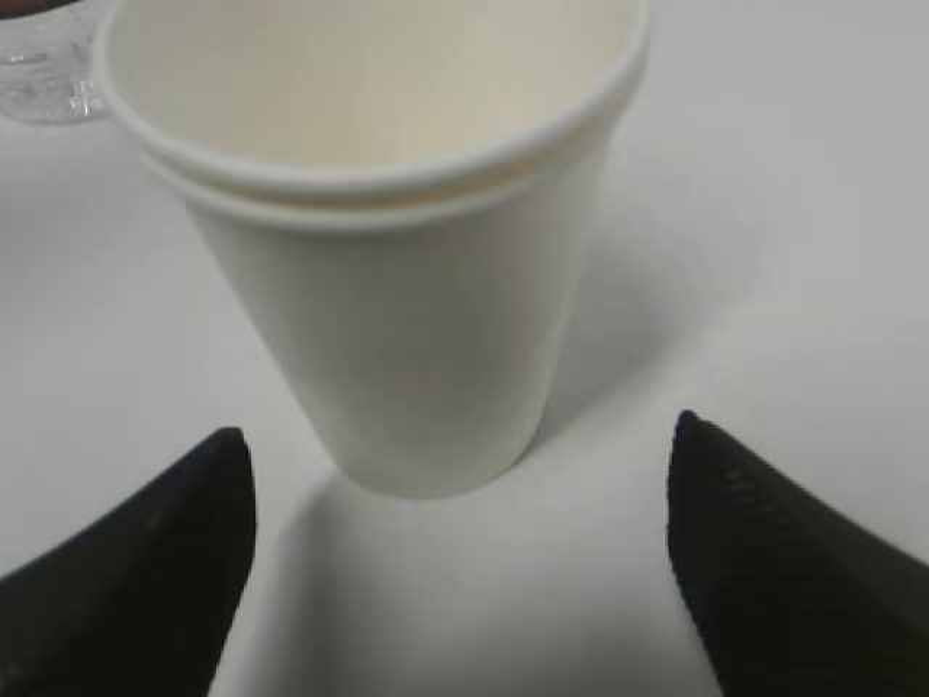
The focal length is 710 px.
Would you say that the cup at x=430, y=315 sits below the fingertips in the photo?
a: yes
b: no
b
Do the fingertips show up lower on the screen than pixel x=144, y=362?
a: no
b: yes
b
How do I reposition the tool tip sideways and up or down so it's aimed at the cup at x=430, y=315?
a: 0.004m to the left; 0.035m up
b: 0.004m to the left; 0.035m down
a
